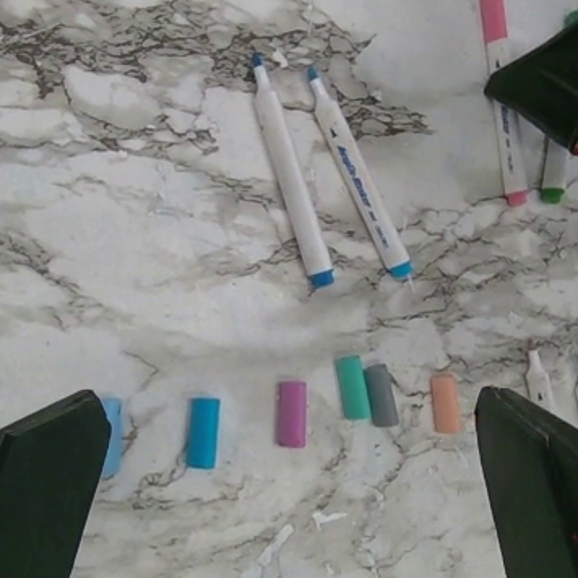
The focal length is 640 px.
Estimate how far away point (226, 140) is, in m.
0.29
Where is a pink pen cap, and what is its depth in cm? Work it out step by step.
Pixel: (291, 411)
Opposite edges: (291, 380), (291, 447)
Size in pixels = 447 - 380 = 67 px
Actual size ~ 3.1 cm
Depth = focal length * actual size / size in pixels = 640 * 3.1 / 67 = 29.6 cm
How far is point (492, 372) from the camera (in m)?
0.36
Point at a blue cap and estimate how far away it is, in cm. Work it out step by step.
Pixel: (205, 416)
Opposite edges: (201, 468), (205, 399)
Size in pixels = sqrt((205 - 201)**2 + (468 - 399)**2) = 69 px
Actual size ~ 3.0 cm
Depth = focal length * actual size / size in pixels = 640 * 3.0 / 69 = 27.8 cm
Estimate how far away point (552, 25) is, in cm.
38.8
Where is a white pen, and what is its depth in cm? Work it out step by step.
Pixel: (317, 258)
Opposite edges: (253, 58), (325, 287)
Size in pixels = sqrt((325 - 253)**2 + (287 - 58)**2) = 240 px
Actual size ~ 11.2 cm
Depth = focal length * actual size / size in pixels = 640 * 11.2 / 240 = 29.9 cm
